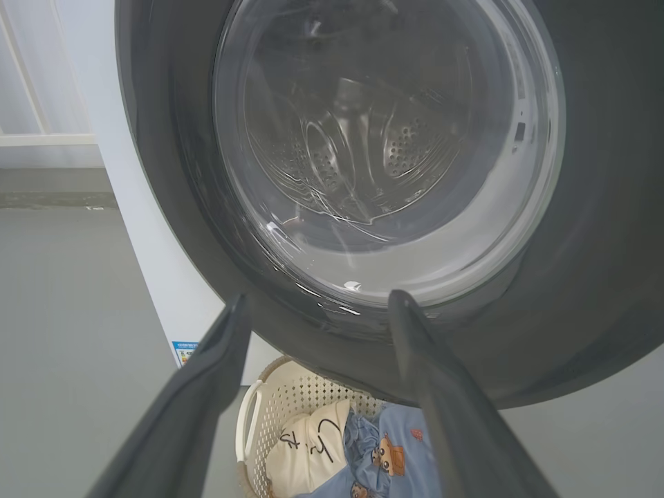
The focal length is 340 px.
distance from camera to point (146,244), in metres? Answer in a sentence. I'd estimate 0.441 metres.
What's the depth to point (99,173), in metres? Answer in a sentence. The depth is 1.232 metres.
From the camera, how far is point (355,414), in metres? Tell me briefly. 0.516 metres or so.
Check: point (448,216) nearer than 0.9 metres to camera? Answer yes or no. yes
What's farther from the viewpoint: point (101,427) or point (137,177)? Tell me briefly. Probably point (101,427).
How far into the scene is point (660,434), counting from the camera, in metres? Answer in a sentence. The camera is 0.550 metres from point (660,434).
